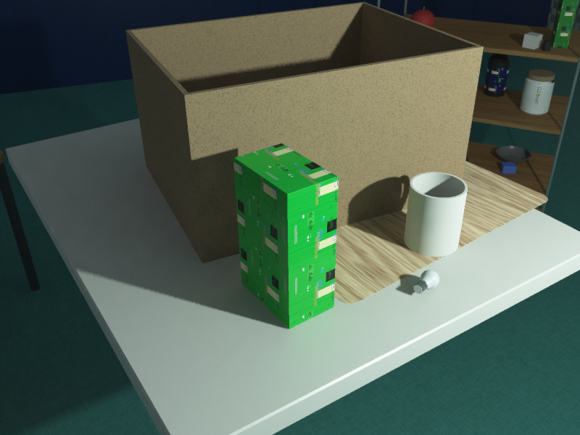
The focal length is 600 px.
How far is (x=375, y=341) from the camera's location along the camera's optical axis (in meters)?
0.629

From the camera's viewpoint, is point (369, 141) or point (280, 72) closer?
point (369, 141)

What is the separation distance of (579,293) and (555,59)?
0.695 metres

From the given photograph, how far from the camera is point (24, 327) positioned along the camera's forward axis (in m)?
1.700

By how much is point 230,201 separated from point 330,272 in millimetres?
160

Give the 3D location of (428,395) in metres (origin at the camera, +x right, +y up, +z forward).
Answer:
(0.339, -0.437, 1.473)

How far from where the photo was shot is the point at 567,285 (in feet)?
6.021

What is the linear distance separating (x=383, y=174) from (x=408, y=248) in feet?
0.351

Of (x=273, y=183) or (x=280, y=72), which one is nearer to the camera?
(x=273, y=183)

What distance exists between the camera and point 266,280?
2.149ft

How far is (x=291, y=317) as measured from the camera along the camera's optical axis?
639 mm

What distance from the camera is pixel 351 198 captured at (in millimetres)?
805

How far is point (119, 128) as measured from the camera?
111.8 centimetres

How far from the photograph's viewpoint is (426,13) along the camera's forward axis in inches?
71.42

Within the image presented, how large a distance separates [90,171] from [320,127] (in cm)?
43.4

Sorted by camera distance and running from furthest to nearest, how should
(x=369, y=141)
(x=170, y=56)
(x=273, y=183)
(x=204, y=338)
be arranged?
(x=170, y=56) > (x=369, y=141) > (x=204, y=338) > (x=273, y=183)

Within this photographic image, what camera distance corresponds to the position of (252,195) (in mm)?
618

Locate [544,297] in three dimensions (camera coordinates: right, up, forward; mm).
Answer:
(757, -239, 1786)

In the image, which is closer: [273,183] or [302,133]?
[273,183]

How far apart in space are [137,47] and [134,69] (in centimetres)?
6.4

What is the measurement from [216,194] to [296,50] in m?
0.388

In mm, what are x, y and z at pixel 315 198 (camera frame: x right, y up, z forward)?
(24, 19, 583)

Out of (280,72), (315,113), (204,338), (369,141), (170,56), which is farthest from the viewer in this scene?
(280,72)
